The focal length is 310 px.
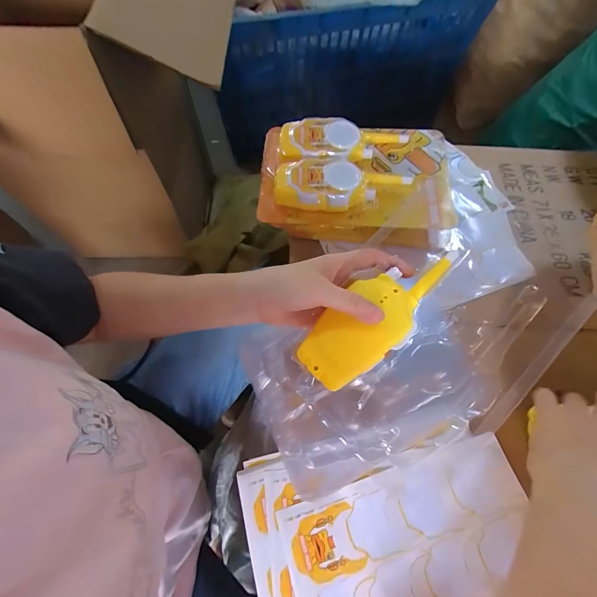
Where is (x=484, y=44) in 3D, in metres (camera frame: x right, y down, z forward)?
(0.629, -0.860, 1.042)

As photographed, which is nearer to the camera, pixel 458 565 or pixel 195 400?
pixel 458 565

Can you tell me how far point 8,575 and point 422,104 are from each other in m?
1.431

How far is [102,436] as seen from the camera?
8.31 inches

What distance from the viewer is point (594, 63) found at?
61.7 cm

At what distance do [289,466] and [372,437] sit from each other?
0.323ft

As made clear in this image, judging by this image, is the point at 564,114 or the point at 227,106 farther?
the point at 227,106

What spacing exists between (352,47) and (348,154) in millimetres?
710

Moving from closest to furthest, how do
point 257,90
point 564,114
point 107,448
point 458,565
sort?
1. point 107,448
2. point 458,565
3. point 564,114
4. point 257,90

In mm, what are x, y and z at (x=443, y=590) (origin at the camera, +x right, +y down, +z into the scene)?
(143, 288, 302)

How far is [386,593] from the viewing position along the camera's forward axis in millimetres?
302

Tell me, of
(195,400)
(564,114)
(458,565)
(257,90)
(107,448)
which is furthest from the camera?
(257,90)

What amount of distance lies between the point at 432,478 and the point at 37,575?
0.337m

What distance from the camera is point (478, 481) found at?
333 mm

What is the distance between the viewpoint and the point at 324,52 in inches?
33.97

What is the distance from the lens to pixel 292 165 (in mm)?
382

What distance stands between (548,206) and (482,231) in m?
0.132

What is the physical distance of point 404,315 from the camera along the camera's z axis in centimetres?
25.9

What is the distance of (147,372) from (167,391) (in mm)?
40

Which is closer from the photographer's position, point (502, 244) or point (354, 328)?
point (354, 328)

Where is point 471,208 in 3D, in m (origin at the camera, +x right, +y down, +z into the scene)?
(0.274, -0.142, 0.485)

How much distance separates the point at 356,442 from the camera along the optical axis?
34.8 cm

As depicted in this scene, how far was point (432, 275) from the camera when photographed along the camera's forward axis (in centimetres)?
28.0
